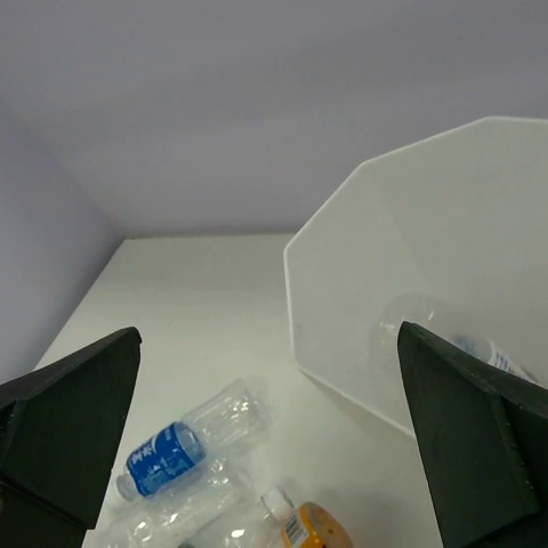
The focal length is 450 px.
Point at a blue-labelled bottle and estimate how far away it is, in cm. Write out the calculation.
Pixel: (222, 425)
Edges: (119, 493), (258, 402)
Apparent span = sqrt((258 - 119)^2 + (493 - 402)^2) = 166 px
Real span ≈ 18.7 cm
Distance from the camera = focal length * real span / apparent span = 450 * 18.7 / 166 = 50.7 cm
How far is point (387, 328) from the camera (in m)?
0.367
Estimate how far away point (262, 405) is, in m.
0.557
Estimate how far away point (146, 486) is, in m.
0.493
